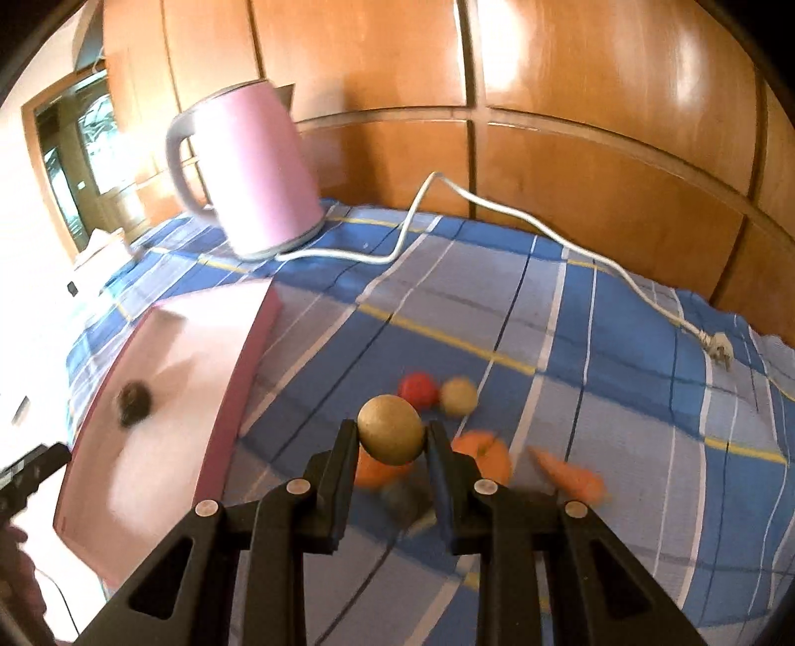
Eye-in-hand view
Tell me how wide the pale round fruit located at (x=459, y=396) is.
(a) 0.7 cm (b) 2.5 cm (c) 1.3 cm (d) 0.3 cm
(b)
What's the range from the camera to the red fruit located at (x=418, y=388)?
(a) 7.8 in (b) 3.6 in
(a)
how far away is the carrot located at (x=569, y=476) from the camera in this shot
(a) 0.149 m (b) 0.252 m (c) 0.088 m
(a)
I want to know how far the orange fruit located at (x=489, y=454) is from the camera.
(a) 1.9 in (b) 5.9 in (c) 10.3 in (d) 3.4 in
(b)
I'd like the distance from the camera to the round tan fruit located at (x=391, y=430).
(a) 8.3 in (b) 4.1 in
(b)
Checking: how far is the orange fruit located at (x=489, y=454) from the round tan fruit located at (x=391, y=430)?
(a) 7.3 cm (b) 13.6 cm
(a)
